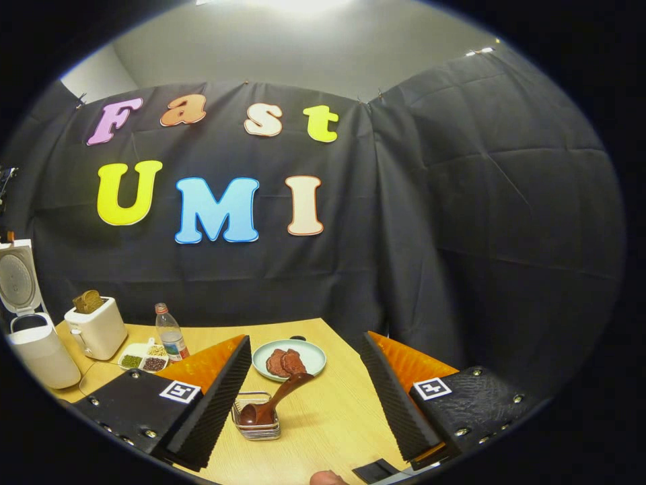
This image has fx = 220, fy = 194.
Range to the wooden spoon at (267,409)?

9.0 inches.

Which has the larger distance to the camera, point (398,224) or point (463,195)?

Point (398,224).

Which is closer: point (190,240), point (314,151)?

Point (190,240).

